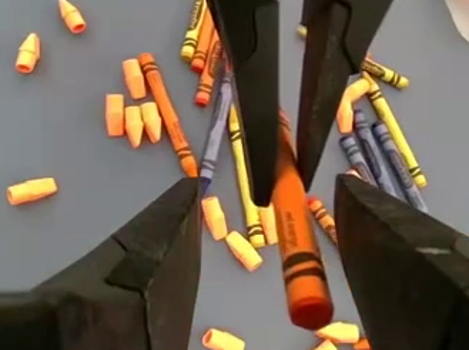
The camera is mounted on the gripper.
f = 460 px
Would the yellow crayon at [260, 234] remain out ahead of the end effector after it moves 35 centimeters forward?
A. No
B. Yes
A

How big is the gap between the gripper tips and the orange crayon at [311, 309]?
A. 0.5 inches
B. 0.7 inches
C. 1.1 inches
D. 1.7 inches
C

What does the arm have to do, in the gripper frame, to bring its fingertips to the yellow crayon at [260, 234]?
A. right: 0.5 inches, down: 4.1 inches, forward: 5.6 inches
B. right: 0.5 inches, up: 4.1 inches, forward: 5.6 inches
A

